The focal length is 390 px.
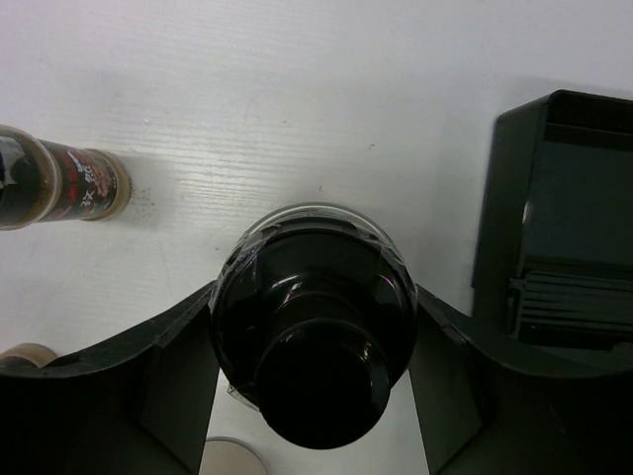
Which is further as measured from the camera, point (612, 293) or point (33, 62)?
point (612, 293)

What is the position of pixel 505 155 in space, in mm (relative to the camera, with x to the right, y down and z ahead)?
(107, -44, 214)

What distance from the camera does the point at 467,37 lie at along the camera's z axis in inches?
8.96

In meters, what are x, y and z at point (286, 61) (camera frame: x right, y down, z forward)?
(-0.015, -0.100, 0.222)

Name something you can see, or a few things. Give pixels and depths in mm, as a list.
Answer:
- black-capped jar (312, 337): 79 mm

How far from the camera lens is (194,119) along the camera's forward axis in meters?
0.221

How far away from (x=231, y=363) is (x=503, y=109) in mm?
217

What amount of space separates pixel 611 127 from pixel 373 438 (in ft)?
0.781

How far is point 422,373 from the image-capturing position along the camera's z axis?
114 millimetres

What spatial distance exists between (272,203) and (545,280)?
175mm

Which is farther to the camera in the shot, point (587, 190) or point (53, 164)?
point (587, 190)

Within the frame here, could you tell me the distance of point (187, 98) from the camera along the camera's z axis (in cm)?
22.0

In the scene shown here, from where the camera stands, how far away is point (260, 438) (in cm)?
24.2

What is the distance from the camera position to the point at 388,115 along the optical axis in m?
0.229

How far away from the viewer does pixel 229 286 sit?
0.352 ft

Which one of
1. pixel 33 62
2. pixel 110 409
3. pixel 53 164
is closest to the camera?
pixel 110 409

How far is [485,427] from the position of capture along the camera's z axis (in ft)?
0.235

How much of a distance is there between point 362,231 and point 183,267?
0.146 metres
